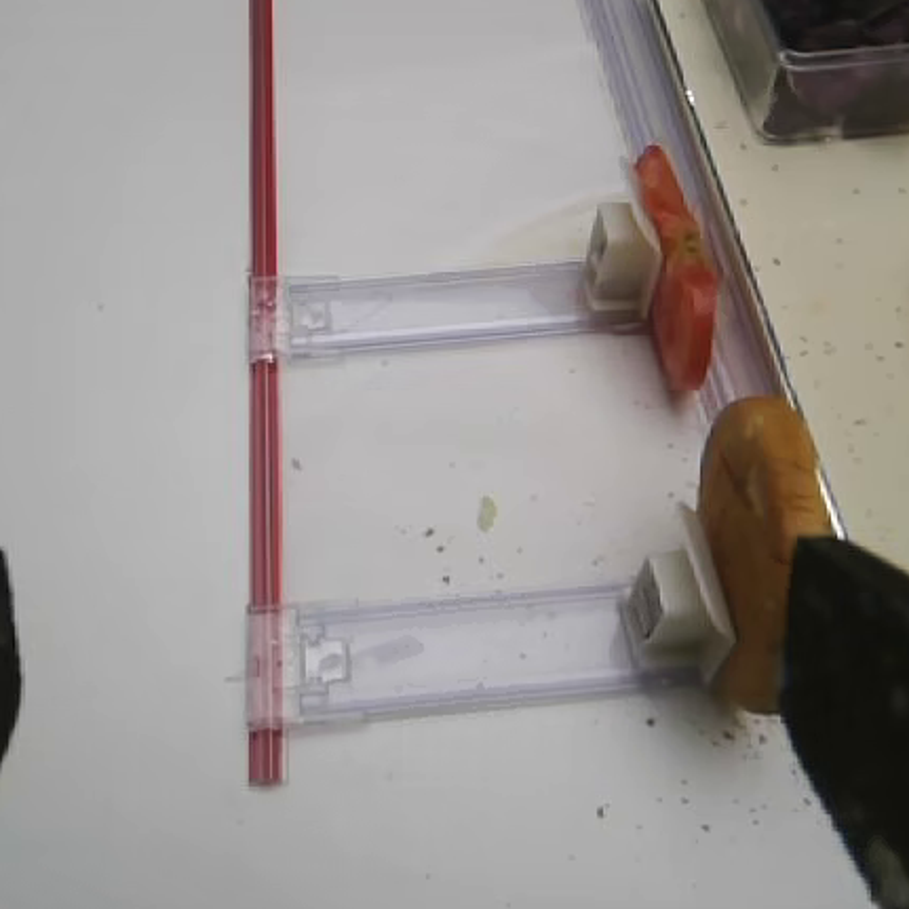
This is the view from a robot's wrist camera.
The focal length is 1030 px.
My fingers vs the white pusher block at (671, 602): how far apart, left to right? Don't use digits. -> right eight centimetres
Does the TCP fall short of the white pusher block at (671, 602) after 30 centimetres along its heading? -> no
